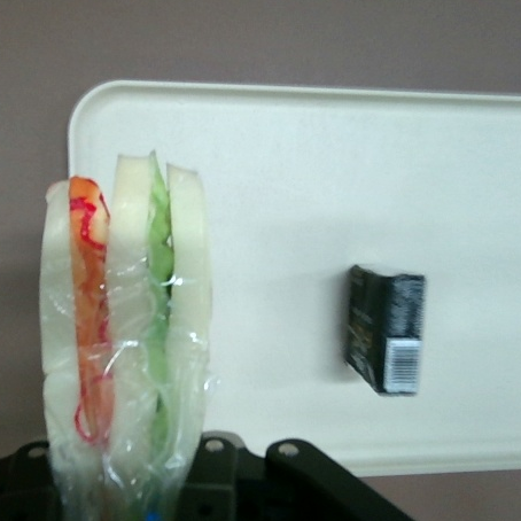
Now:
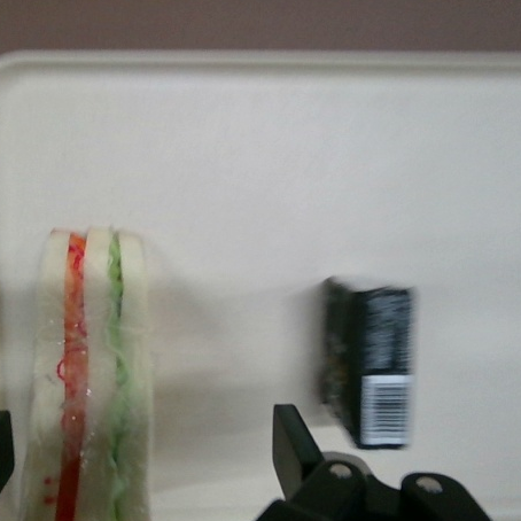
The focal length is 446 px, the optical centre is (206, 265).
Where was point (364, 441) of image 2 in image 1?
[386, 389]
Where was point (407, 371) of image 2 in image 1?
[420, 337]
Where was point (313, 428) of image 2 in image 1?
[340, 382]
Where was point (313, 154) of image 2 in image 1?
[346, 166]
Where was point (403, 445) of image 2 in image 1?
[413, 393]
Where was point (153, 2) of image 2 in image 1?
[223, 39]
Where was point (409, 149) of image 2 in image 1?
[421, 165]
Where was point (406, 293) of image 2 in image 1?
[423, 278]
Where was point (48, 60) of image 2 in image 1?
[138, 84]
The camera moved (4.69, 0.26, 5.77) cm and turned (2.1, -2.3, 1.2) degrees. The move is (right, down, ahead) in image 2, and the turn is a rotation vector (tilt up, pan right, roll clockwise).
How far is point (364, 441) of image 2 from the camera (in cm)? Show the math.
Match in image 1: (386, 389)
Lens distortion: small
Without the rotation = (386, 389) rotated by (-2.1, 2.3, -1.2) degrees = (412, 405)
Disparity in x = 412 - 364 = 48 px
Pixels from centre = 412 - 206 = 206 px
Depth = (focal length * move right - pixels from centre * move ahead) / disparity = (446 * 4.69 - 206 * 5.77) / 48 = (2091.74 - 1188.62) / 48 = 903.12 / 48 = 18.8 cm
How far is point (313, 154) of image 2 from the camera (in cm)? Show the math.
Match in image 1: (346, 166)
Lens distortion: small
Without the rotation = (346, 166) rotated by (-2.1, 2.3, -1.2) degrees = (363, 179)
Disparity in x = 363 - 313 = 50 px
Pixels from centre = 363 - 206 = 157 px
Depth = (focal length * move right - pixels from centre * move ahead) / disparity = (446 * 4.69 - 157 * 5.77) / 50 = (2091.74 - 905.89) / 50 = 1185.85 / 50 = 23.7 cm
